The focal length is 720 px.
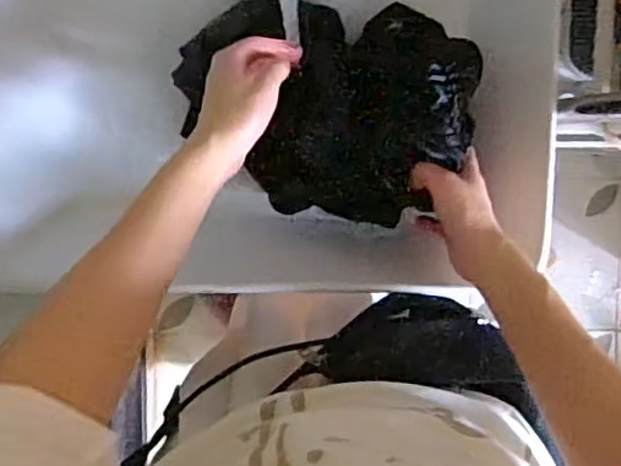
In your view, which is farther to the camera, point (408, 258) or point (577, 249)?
point (577, 249)

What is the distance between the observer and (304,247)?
0.629m

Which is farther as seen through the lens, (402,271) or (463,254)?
(402,271)

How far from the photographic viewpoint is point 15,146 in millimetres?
578

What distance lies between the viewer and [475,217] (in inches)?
19.01

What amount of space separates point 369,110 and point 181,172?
21.2cm

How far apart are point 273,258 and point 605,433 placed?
0.320 meters

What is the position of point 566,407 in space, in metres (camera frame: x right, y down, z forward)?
(0.154, 0.105, 0.420)

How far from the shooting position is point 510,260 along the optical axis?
1.516 feet

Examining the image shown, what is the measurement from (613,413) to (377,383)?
17.1cm

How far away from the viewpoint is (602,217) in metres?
1.246

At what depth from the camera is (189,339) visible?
1206 mm

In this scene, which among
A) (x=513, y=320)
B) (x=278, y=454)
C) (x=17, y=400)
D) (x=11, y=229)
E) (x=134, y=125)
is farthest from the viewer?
(x=134, y=125)

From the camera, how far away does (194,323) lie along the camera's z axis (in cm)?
121.1

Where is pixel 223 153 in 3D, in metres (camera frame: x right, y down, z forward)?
(-0.053, -0.049, 0.448)

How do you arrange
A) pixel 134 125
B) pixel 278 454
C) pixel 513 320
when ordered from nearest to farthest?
1. pixel 278 454
2. pixel 513 320
3. pixel 134 125

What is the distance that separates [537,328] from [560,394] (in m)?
0.042

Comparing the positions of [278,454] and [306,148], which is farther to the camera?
[306,148]

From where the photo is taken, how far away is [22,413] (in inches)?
12.55

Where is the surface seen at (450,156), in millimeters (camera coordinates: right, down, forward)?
(103, -56, 517)

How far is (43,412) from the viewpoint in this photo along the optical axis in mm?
322

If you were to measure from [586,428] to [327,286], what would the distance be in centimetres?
27.3

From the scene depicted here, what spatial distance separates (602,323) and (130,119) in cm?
90.9
